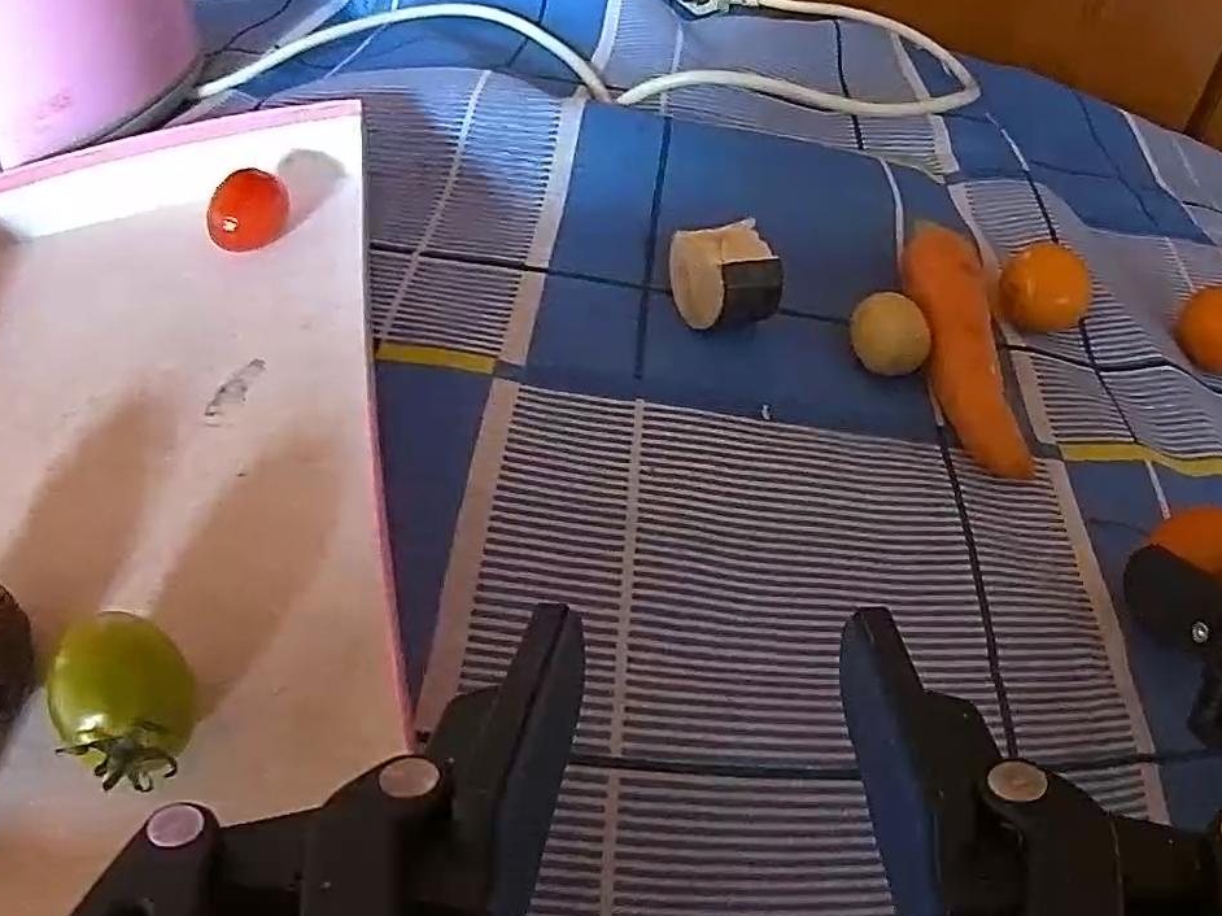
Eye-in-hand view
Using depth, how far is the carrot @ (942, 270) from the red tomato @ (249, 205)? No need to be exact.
About 9 inches
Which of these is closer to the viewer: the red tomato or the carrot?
The red tomato
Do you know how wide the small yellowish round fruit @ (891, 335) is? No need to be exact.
About 1 inch
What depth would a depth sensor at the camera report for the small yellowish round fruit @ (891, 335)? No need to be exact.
About 10 inches
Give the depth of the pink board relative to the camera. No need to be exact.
About 7 inches
